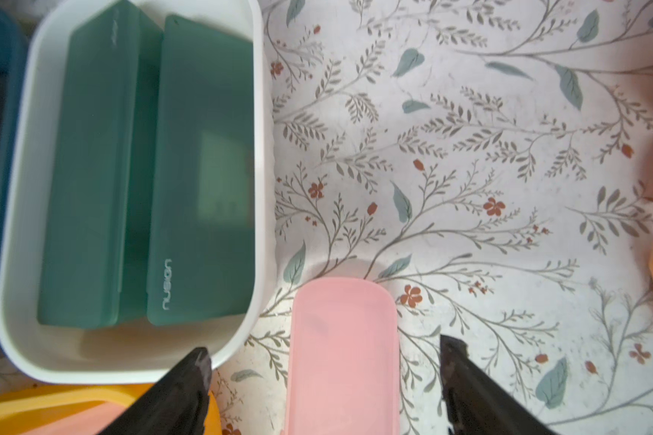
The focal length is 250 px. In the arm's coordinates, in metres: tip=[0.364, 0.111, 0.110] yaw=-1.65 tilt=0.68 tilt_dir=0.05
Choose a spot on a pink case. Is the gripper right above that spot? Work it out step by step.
Pink case: at (343, 374)
Where the gripper would land: (339, 323)
Offset right in the image ≈ 0.003 m
Offset up in the image ≈ -0.035 m
Image right, in the arm's axes = (cos(yaw), sin(yaw)) = (cos(-1.65), sin(-1.65)) = (-0.079, -0.997)
Image up, in the arm's axes = (-sin(yaw), cos(yaw)) = (0.997, -0.079)
Move = offset right · image right + offset up · image up = 0.003 · (-0.079, -0.997) + (-0.035) · (0.997, -0.079) = (-0.035, 0.000) m
Goal = tip + move = (0.364, 0.111) + (-0.035, 0.000) = (0.329, 0.111) m
Length of the move = √((-0.035)² + 0.000²) = 0.035 m
Lined up (within 0.02 m)? 0.035 ≥ 0.02, so no
